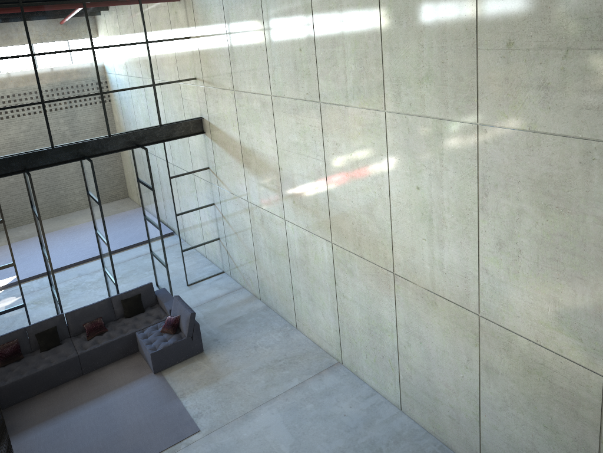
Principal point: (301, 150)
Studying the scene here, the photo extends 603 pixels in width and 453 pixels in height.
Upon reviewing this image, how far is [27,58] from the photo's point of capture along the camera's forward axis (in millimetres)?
9490

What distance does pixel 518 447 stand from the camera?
19.6ft

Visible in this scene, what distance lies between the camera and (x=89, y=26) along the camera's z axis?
9.99 m

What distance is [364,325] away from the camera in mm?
8043

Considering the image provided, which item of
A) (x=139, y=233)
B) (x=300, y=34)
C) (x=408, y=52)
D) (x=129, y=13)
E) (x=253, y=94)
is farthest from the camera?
(x=139, y=233)

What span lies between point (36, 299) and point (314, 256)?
7419 millimetres

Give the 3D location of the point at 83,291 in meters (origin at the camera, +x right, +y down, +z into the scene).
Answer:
(-5.19, 3.34, 12.32)

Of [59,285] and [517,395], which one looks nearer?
[517,395]

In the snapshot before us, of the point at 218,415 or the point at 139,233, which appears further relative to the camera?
the point at 139,233

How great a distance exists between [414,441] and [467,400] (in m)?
1.24

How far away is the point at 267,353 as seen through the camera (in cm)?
938

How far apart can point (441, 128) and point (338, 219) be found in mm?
2679

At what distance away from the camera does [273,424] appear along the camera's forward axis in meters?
7.72

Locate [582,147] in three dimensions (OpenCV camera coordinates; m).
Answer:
(2.49, -0.03, 4.57)

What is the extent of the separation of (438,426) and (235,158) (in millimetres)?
6008

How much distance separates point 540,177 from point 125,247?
1211 centimetres

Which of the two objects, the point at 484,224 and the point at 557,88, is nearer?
the point at 557,88

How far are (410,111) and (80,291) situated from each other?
9728 millimetres

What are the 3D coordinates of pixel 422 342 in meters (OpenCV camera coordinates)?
(1.63, 2.58, 6.98)

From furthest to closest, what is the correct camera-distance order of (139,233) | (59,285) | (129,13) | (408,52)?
(139,233), (59,285), (129,13), (408,52)

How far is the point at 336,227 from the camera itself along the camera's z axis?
8089mm

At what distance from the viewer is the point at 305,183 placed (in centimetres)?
857

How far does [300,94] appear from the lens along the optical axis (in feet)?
26.6
